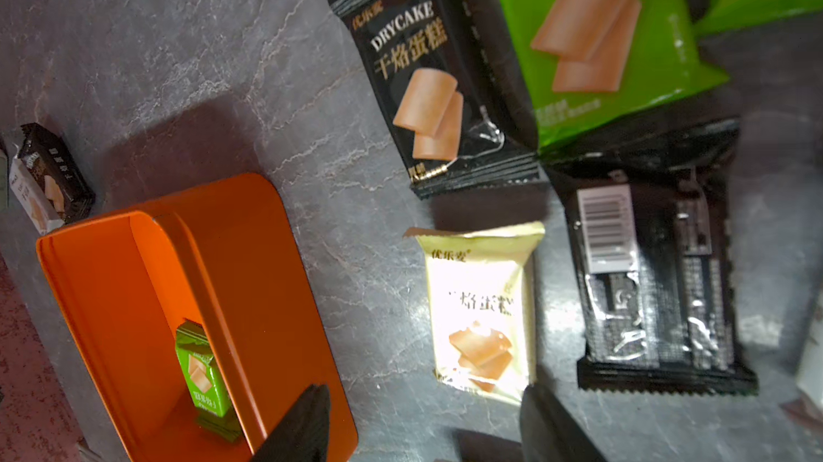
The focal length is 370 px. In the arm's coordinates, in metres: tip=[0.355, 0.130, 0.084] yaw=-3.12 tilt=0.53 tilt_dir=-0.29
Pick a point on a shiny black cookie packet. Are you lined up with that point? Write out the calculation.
Shiny black cookie packet: at (430, 86)
Spot straight below the gripper: (497, 295)
Offset right in the image ≈ -0.028 m
Offset up in the image ≈ 0.073 m
Image right, in the arm's axes = (cos(yaw), sin(yaw)) = (cos(-3.12), sin(-3.12)) = (-1.000, -0.022)
Image up, in the arm's axes = (-sin(yaw), cos(yaw)) = (0.022, -1.000)
Move = offset right * image right + offset up * image up = -0.028 * (-1.000, -0.022) + 0.073 * (0.022, -1.000) = (0.030, -0.072) m
Goal = tip + move = (0.355, 0.130) + (0.030, -0.072) = (0.385, 0.058) m
Distance to move = sqrt(0.030^2 + (-0.072)^2) = 0.078 m
Lined up (within 0.02 m)? 0.078 >= 0.02, so no
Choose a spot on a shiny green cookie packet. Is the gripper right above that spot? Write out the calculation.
Shiny green cookie packet: at (583, 13)
Spot straight below the gripper: (497, 295)
Offset right in the image ≈ 0.020 m
Offset up in the image ≈ 0.093 m
Image right, in the arm's axes = (cos(yaw), sin(yaw)) = (cos(-3.12), sin(-3.12)) = (-1.000, -0.022)
Image up, in the arm's axes = (-sin(yaw), cos(yaw)) = (0.022, -1.000)
Move = offset right * image right + offset up * image up = 0.020 * (-1.000, -0.022) + 0.093 * (0.022, -1.000) = (-0.018, -0.093) m
Goal = tip + move = (0.355, 0.130) + (-0.018, -0.093) = (0.337, 0.037) m
Distance to move = sqrt((-0.018)^2 + (-0.093)^2) = 0.095 m
Lined up (within 0.02 m)? 0.095 >= 0.02, so no
